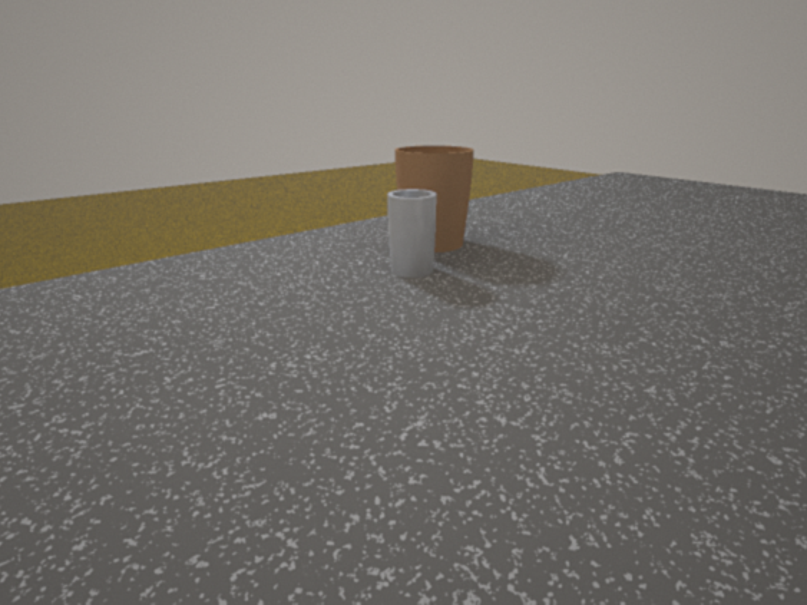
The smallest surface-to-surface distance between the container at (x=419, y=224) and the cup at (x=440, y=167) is 2.7 cm.
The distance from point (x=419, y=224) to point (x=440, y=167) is 7.8 cm.
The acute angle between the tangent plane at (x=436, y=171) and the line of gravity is 3 deg.
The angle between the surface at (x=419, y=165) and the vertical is 2 deg.
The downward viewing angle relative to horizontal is 24 deg.
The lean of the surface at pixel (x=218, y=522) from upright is 90 deg.
